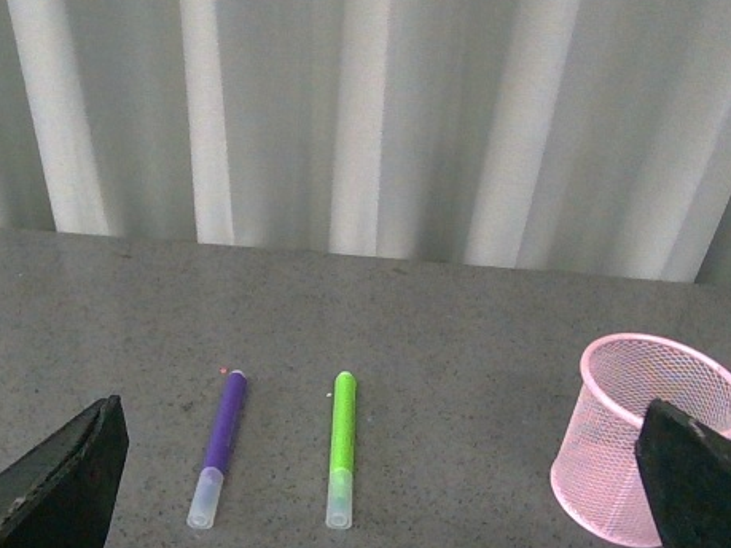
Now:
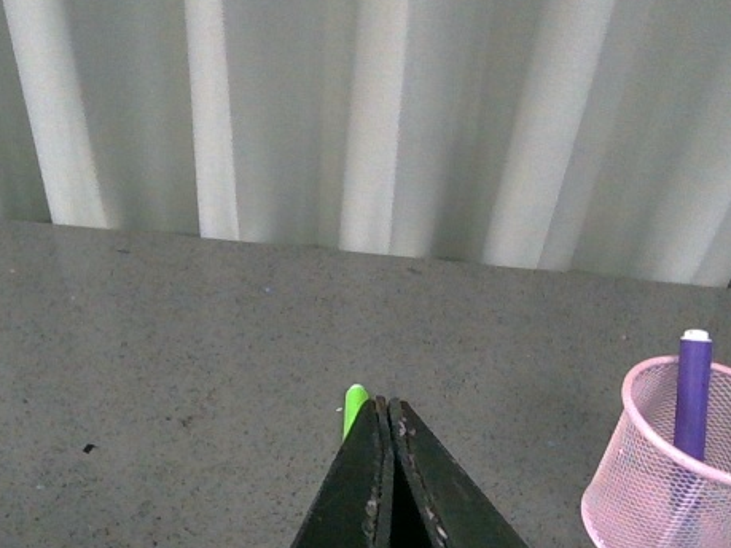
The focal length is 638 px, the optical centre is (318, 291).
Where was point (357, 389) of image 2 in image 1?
[345, 376]
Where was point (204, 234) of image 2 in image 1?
[201, 240]
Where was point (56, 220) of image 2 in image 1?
[61, 228]
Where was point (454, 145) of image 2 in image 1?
[434, 152]
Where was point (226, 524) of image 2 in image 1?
[226, 495]
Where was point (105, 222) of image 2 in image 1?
[108, 229]
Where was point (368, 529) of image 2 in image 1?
on the gripper
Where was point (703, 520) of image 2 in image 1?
hidden
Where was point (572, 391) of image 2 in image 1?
[545, 376]
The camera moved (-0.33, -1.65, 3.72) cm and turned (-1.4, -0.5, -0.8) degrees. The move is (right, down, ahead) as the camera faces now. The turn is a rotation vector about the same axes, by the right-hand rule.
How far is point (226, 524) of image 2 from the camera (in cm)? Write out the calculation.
In image 1: (226, 495)
Lens distortion: small
With the camera's turn undone = (226, 495) rotated by (1.4, 0.5, 0.8) degrees = (230, 476)
Disparity in y = 476 - 524 = -48 px
Pixels from centre = 476 - 291 = 185 px
Depth = (focal length * move down - pixels from centre * move ahead) / disparity = (638 * (-1.65) - 185 * 3.72) / (-48) = (-1052.7 - 688.2) / (-48) = -1740.9 / (-48) = 36.3 cm
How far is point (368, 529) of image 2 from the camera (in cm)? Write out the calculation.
In image 1: it moves with the camera, so can't triangulate
Estimated depth ~ 7.0 cm
